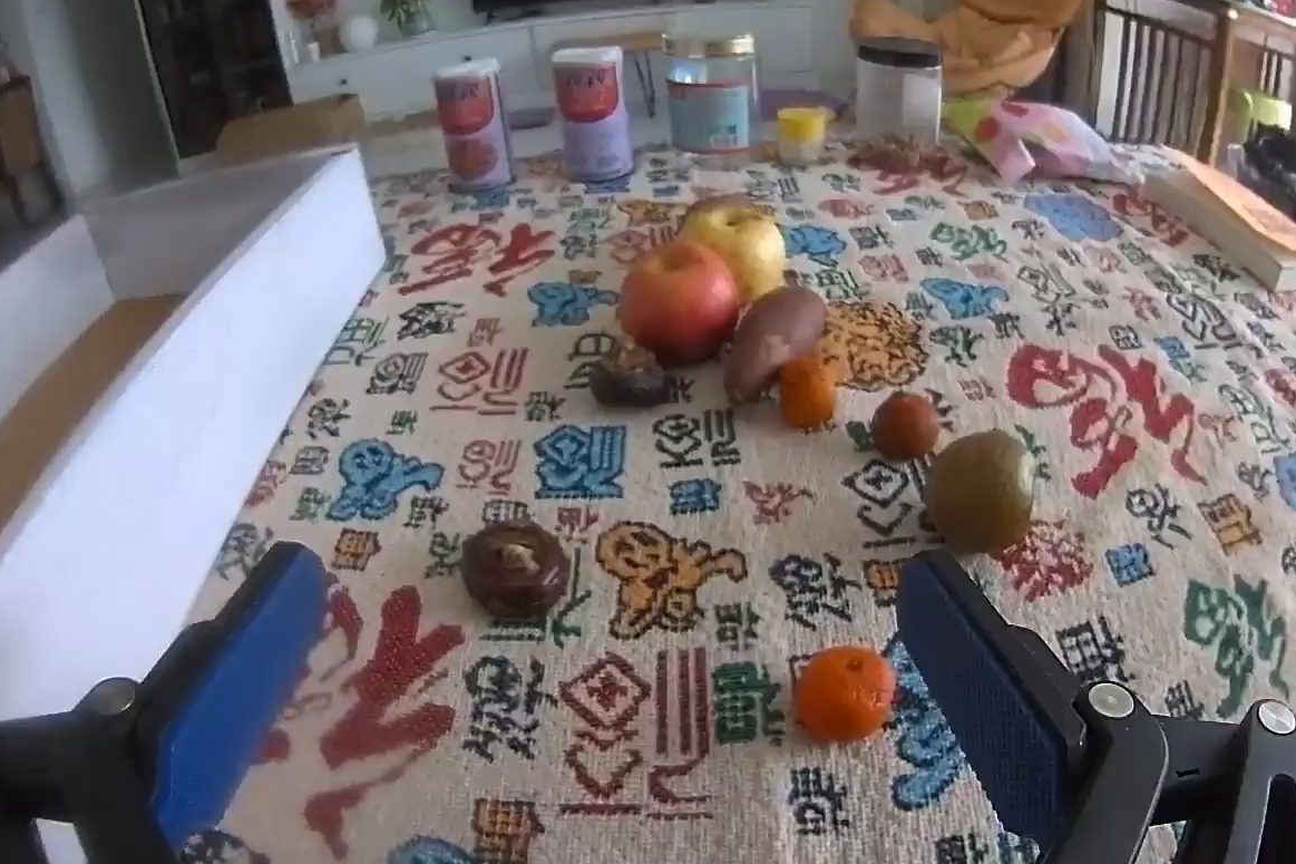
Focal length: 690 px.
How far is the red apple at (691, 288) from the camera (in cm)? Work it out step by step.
Real span ≈ 6.3 cm
Edges: (642, 346), (720, 255)
Span in the image = √((720 - 642)² + (346 - 255)²) = 120 px
Depth = focal length · real span / span in the image = 690 · 6.3 / 120 = 36.2 cm
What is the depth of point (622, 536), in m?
0.283
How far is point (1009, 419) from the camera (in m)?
0.308
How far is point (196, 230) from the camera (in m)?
0.498
